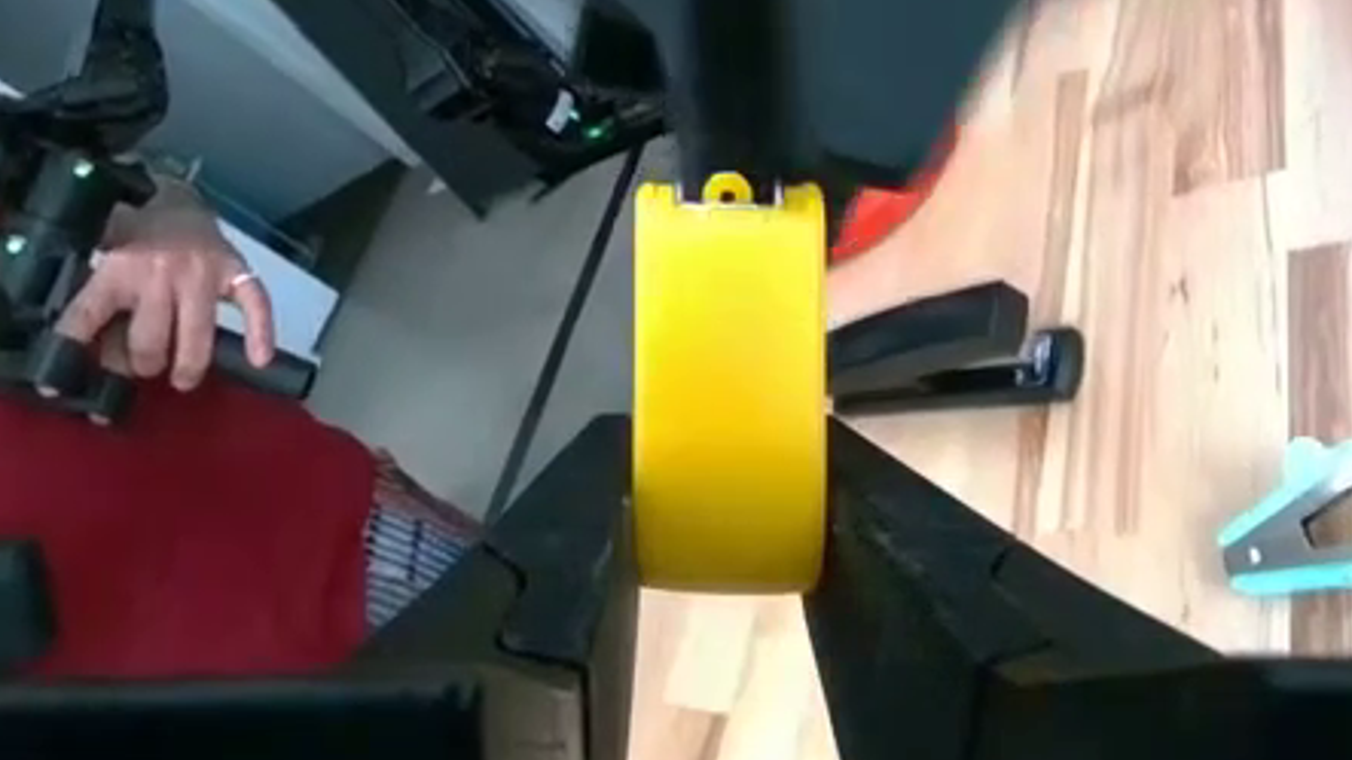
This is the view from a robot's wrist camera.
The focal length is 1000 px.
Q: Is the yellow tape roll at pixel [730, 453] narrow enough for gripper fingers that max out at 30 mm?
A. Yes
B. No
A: A. Yes
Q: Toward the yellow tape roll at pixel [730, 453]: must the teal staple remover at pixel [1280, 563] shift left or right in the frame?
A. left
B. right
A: A. left
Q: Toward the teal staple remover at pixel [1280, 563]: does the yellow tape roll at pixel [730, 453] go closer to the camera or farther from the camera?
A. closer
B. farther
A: B. farther
